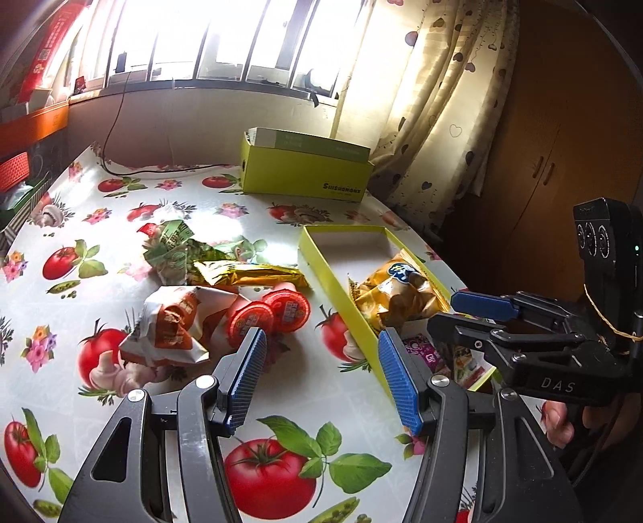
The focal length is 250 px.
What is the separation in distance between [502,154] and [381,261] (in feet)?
2.95

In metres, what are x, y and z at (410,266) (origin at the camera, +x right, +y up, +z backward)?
(0.097, 0.005, -0.253)

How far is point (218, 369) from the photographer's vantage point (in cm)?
8.5

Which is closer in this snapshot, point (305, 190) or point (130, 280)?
point (130, 280)

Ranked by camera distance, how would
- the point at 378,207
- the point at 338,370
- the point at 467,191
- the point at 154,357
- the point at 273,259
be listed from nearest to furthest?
the point at 154,357, the point at 338,370, the point at 273,259, the point at 378,207, the point at 467,191

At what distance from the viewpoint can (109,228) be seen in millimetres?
267

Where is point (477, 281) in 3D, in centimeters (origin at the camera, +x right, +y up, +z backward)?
(69.0, -4.7, -92.6)

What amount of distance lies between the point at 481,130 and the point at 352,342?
1.00 meters

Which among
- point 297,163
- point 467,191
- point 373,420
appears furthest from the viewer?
point 467,191

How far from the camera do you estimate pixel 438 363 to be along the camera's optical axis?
0.669ft

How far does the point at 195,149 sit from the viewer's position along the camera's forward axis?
0.58 m

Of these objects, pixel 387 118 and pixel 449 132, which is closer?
pixel 387 118

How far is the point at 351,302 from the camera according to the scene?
0.800 ft

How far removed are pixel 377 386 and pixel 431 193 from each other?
2.987ft

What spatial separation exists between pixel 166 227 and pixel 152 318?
5.12 inches

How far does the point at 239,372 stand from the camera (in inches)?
3.29

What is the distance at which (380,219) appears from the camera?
522mm

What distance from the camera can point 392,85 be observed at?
0.52 meters

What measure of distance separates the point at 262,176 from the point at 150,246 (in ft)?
0.89

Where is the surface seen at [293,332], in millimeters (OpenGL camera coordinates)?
(-26, -61, -239)

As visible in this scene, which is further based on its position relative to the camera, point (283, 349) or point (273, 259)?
point (273, 259)

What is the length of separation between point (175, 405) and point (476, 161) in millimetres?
1144

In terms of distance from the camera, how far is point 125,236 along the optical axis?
0.27m
